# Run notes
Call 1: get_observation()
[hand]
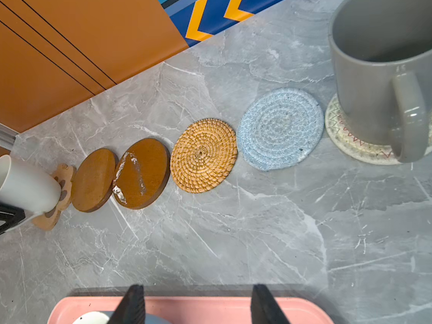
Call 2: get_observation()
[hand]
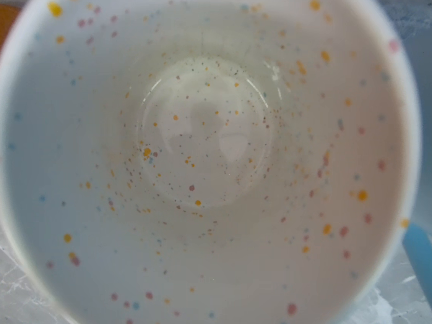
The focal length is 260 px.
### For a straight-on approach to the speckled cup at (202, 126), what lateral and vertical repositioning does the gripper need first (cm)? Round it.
Right 0 centimetres, then up 4 centimetres

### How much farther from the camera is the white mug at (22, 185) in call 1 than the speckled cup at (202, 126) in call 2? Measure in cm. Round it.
28 centimetres

